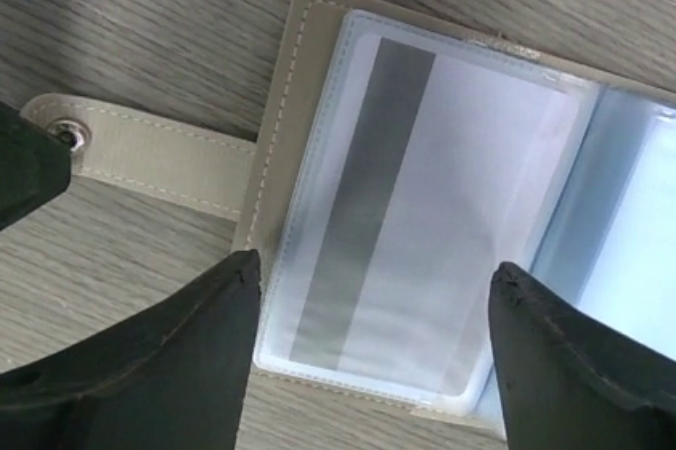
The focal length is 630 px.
Exercise: find the lateral displacement from the fingertips to the strap.
left: 2.3 inches

distance camera the strap
6.2 inches

